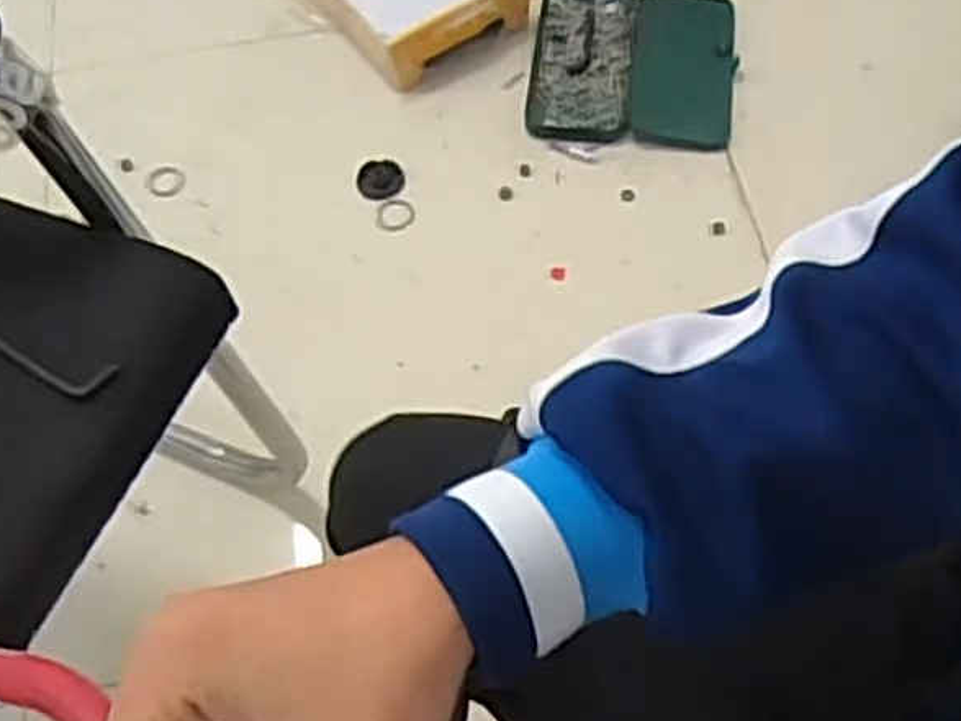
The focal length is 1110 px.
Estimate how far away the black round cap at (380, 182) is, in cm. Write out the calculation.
Opposite edges: (355, 180), (405, 180)
Physical size ≈ 5.8 cm
Size in the image = 405 − 355 = 50 px
Depth = focal length × physical size / size in the image = 1110 × 5.8 / 50 = 128.8 cm
